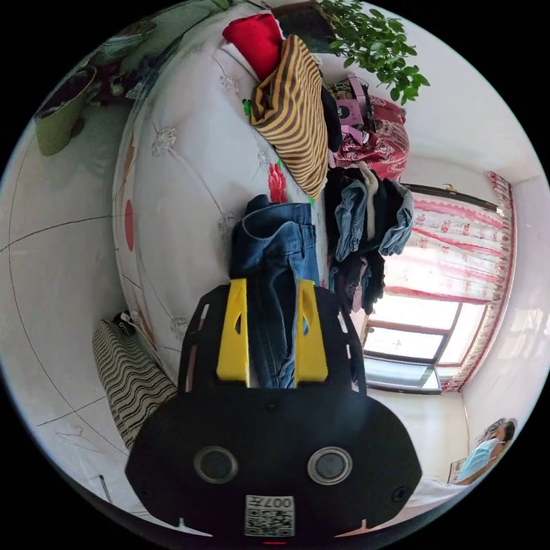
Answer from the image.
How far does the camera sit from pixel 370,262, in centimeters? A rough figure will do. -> 88
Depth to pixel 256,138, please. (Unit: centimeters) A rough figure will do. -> 21
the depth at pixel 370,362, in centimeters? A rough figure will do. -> 264
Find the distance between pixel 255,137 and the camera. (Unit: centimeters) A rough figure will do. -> 20
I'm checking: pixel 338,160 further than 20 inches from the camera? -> Yes
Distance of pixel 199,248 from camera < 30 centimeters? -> Yes
